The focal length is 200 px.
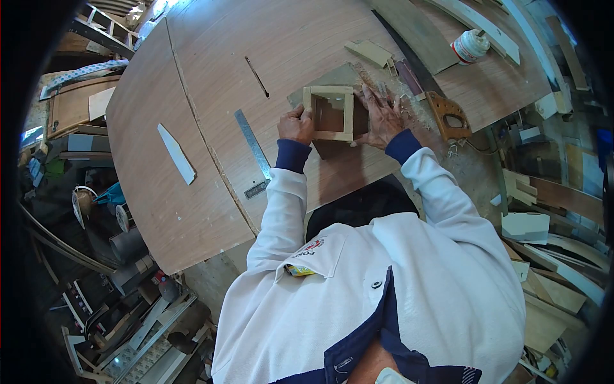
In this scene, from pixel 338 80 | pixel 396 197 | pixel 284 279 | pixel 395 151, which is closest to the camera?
pixel 284 279

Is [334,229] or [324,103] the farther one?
[324,103]

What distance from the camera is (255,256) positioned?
0.34 m

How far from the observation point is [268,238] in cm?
34.4

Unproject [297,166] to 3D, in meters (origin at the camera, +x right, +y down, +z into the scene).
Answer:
(-0.039, -0.063, 0.380)

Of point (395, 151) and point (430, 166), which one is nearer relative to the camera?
point (430, 166)

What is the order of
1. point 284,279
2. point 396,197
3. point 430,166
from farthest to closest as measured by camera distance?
point 396,197 > point 430,166 > point 284,279

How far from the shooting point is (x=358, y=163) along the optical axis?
0.50 meters

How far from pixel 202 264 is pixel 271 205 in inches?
78.98

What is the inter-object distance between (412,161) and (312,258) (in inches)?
9.92

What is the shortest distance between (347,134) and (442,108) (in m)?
0.27

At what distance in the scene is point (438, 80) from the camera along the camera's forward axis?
395 millimetres

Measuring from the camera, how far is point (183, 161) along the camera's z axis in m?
0.58

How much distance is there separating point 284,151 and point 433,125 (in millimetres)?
400

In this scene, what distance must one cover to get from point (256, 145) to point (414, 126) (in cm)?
43.9

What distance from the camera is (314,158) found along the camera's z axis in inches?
20.42

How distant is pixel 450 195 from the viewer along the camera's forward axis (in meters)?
0.30

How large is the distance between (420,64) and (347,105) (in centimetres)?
26.8

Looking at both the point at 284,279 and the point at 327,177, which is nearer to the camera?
the point at 284,279

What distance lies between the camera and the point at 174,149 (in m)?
0.58

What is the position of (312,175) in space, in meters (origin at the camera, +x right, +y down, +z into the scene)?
(-0.015, -0.063, 0.530)

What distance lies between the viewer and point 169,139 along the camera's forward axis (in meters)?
0.57

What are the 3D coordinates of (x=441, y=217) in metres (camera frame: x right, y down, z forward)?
(0.235, 0.036, 0.319)
